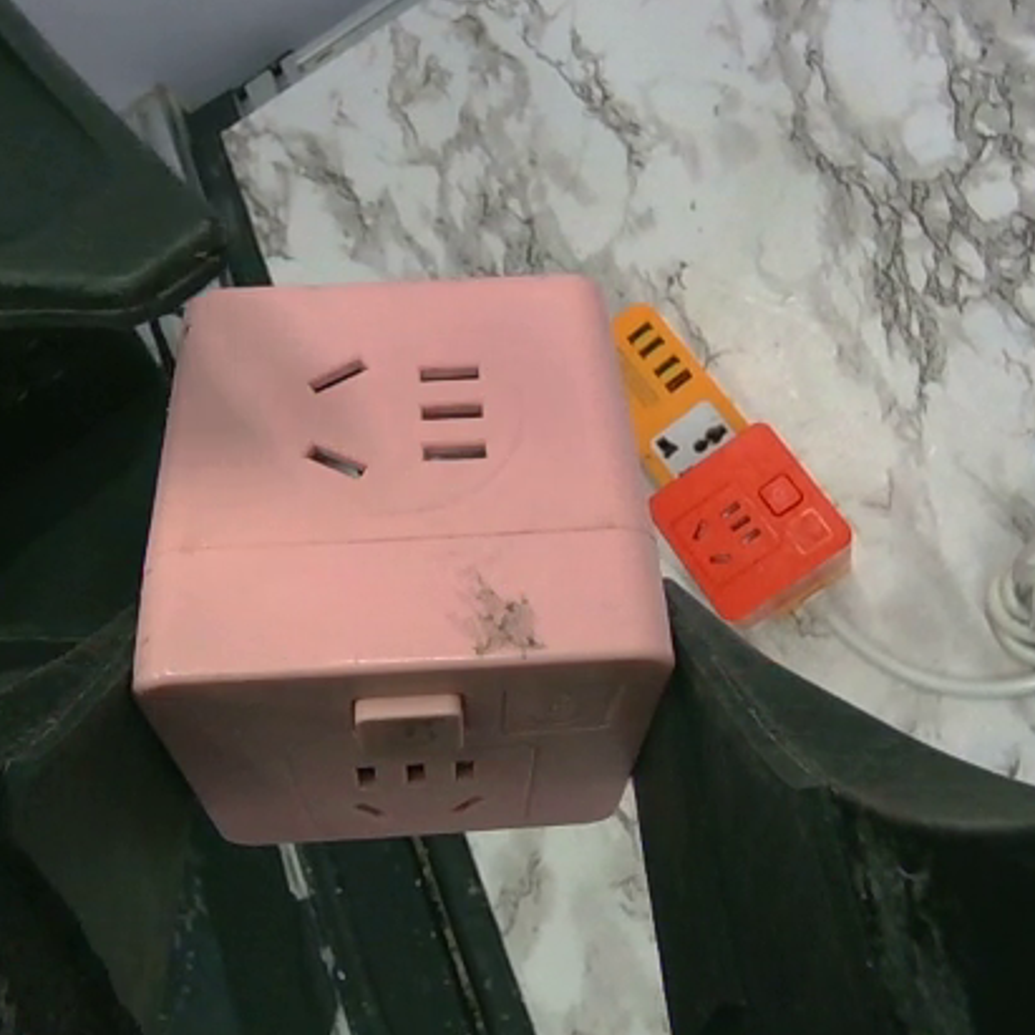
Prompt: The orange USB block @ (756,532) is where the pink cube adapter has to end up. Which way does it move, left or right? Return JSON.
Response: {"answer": "right"}

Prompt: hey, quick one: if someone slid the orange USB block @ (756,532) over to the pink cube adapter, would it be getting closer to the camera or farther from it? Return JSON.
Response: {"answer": "closer"}

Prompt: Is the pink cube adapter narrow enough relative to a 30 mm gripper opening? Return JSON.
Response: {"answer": false}

